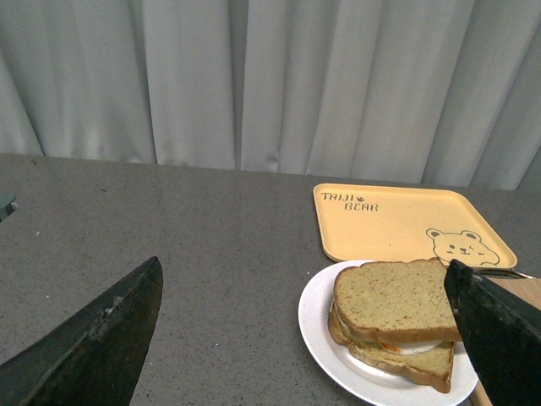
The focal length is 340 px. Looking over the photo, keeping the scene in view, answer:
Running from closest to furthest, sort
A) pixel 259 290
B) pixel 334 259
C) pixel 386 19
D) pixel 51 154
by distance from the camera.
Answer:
1. pixel 259 290
2. pixel 334 259
3. pixel 386 19
4. pixel 51 154

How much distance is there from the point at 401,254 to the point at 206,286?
309 mm

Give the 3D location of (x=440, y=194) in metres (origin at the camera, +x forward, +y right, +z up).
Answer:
(0.695, 0.354, 0.027)

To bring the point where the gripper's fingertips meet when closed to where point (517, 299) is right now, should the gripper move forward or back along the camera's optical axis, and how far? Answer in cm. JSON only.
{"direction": "back", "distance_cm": 2.2}

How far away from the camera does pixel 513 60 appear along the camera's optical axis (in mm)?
599

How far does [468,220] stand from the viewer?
634 millimetres

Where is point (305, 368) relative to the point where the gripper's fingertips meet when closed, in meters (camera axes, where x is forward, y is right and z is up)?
(0.266, 0.029, -0.157)

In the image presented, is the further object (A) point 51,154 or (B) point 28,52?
(A) point 51,154

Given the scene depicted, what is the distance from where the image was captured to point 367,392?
0.321 meters

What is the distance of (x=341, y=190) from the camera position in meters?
0.695

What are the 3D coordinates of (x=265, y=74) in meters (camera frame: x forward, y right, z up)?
(0.620, -0.009, 0.245)

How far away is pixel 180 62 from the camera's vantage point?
622 millimetres

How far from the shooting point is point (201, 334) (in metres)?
0.396

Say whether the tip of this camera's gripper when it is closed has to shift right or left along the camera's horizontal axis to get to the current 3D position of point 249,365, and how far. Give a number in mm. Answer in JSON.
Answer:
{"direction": "left", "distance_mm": 33}

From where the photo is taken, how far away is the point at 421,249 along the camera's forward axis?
0.553 m

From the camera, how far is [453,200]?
0.688 metres

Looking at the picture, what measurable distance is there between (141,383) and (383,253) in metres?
0.384

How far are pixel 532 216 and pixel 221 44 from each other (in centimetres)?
68.3

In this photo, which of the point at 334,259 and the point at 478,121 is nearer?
the point at 334,259

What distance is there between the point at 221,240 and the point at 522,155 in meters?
0.650

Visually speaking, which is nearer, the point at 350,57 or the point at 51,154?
the point at 350,57

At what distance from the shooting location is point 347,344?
0.379m

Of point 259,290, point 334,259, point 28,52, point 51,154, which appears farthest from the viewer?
point 51,154

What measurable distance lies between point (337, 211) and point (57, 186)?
21.47 inches

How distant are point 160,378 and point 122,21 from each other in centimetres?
58.3

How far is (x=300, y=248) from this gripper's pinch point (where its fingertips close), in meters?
0.442

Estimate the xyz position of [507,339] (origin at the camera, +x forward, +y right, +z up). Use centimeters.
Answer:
(7.6, 5.4, -3.0)
